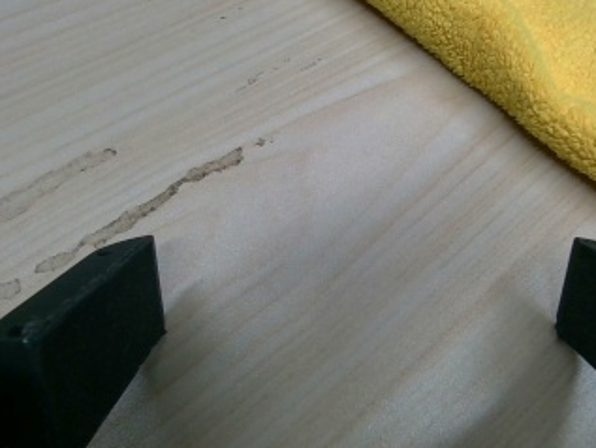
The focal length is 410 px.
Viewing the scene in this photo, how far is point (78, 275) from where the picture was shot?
0.071 meters

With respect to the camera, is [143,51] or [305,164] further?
[143,51]

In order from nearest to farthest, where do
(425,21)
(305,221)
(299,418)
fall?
(299,418), (305,221), (425,21)

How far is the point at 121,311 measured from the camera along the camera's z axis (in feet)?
0.242

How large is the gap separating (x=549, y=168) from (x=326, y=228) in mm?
68

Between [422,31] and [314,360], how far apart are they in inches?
4.29

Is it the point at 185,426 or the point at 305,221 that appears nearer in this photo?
the point at 185,426

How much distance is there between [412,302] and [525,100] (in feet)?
0.226

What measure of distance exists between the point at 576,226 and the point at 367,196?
0.184 ft

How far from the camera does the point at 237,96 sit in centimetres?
12.9

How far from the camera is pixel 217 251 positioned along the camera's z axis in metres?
0.106

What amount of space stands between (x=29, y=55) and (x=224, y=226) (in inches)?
3.85

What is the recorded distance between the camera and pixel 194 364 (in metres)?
0.094

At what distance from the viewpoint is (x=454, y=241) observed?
104 mm

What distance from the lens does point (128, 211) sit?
0.112 m

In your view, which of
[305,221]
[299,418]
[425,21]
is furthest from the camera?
[425,21]

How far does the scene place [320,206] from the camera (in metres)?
0.110

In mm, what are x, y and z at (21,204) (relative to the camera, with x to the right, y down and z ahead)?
(-75, -5, 115)

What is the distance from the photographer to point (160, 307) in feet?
0.273

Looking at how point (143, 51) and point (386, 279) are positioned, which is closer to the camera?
point (386, 279)

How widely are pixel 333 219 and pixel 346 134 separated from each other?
0.029 meters

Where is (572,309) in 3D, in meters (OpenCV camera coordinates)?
(0.053, 0.017, 0.076)

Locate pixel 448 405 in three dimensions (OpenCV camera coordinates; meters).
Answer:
(0.033, 0.039, 0.086)
